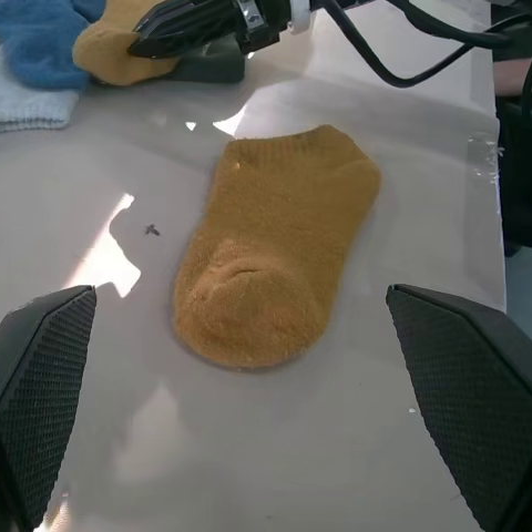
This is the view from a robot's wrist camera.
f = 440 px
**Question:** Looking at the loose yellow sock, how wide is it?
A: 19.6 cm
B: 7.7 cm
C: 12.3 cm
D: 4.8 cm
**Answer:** B

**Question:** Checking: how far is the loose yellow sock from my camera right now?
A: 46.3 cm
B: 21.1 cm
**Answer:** B

